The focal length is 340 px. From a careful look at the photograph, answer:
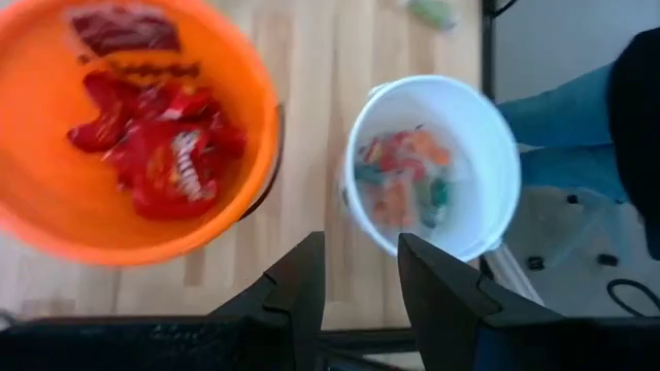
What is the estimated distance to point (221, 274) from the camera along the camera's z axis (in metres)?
0.319

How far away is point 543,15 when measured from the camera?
4.977ft

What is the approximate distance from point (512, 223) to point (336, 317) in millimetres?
1237

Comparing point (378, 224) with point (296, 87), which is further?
point (296, 87)

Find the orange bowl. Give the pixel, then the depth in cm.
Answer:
[123, 134], 25.5 cm

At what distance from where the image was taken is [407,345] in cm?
34.2

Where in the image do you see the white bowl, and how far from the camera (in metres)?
[428,164], 0.310 metres

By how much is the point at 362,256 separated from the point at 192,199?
180 mm

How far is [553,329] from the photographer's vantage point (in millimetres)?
42

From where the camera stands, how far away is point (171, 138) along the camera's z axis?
0.830ft

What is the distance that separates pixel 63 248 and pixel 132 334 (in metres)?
0.186

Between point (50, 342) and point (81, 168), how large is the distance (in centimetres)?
26.6

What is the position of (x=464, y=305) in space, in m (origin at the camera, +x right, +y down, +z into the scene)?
(0.025, 0.022, 0.064)

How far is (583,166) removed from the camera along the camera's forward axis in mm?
772

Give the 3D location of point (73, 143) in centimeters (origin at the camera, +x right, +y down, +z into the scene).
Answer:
(-19.1, -3.3, 24.4)

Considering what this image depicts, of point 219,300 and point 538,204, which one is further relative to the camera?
point 538,204

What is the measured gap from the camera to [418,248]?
0.301 feet

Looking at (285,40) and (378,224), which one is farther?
(285,40)

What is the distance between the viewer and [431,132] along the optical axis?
1.030 ft
